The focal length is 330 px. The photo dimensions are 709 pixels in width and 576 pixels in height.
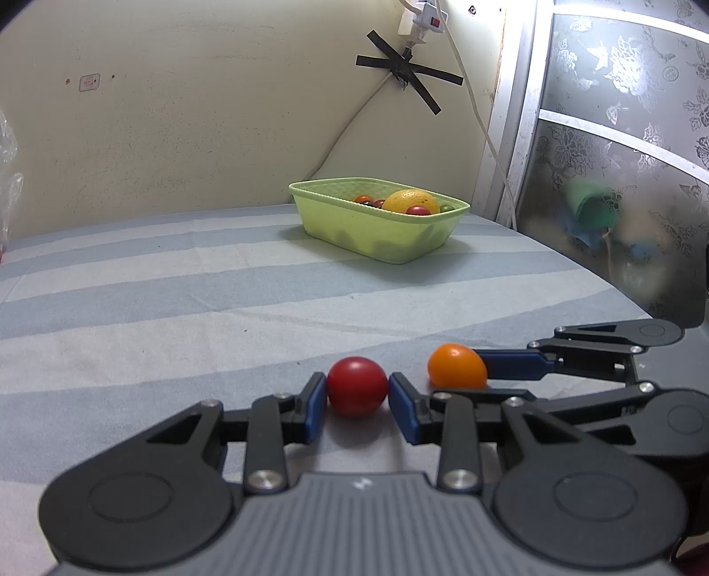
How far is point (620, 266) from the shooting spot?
469mm

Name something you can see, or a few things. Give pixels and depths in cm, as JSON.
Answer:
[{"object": "round red tomato", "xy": [357, 387], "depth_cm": 14.4}]

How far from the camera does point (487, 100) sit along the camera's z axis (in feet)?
1.85

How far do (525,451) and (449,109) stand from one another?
2.114 ft

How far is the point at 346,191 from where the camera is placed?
423mm

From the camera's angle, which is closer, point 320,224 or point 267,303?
point 267,303

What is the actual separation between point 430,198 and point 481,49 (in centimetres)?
47.6

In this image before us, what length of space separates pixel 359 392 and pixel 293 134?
0.44 m

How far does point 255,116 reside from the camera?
407 millimetres

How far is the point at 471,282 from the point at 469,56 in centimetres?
51.3

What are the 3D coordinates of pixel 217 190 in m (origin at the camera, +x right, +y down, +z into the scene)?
(-0.216, -0.172, 0.440)

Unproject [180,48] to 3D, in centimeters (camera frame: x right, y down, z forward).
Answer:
(-24.7, -34.9, 29.5)

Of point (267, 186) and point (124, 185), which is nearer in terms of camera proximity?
point (124, 185)

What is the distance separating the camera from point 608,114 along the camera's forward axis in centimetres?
40.1

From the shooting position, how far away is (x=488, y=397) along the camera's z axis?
0.12 m

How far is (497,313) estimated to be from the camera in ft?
0.85

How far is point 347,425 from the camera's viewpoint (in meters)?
0.15
